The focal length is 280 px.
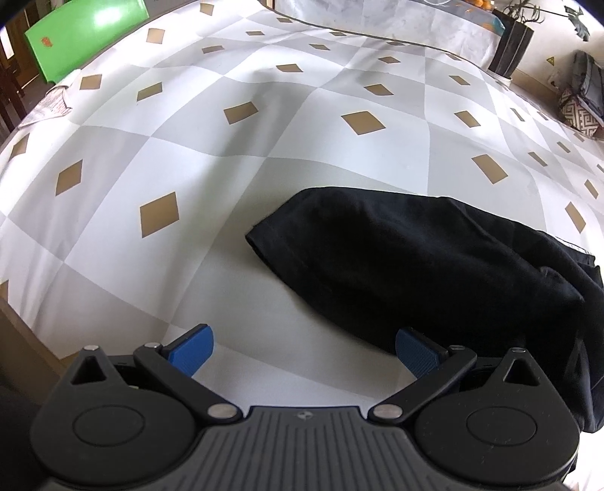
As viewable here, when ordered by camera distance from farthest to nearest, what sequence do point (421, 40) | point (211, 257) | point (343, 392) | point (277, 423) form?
1. point (421, 40)
2. point (211, 257)
3. point (343, 392)
4. point (277, 423)

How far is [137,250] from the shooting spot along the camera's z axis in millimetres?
235

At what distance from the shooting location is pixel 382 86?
0.427m

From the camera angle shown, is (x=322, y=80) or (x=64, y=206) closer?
(x=64, y=206)

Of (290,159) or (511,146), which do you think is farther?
(511,146)

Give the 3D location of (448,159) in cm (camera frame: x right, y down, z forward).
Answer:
(16.9, -11.9, 27.9)

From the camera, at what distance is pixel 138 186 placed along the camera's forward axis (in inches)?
10.59

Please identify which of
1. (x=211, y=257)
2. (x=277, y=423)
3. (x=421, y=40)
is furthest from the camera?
(x=421, y=40)

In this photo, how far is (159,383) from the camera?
0.072 metres

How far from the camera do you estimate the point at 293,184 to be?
0.824 ft

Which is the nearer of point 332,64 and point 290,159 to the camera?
point 290,159

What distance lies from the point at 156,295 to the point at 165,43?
1.905 feet

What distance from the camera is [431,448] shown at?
0.151 feet

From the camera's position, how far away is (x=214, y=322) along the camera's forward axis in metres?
0.190

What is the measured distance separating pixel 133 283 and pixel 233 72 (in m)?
0.391

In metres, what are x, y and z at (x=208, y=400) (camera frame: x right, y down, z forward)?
(-0.025, 0.037, 0.066)

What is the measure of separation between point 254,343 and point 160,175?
0.221m

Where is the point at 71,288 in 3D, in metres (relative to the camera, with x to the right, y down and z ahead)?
(-0.231, 0.027, 0.210)

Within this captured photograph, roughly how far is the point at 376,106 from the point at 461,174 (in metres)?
0.152

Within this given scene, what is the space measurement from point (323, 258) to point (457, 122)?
387 mm

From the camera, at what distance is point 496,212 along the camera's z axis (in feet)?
0.808

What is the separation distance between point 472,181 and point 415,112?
0.193 meters

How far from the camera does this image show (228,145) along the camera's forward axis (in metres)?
0.303
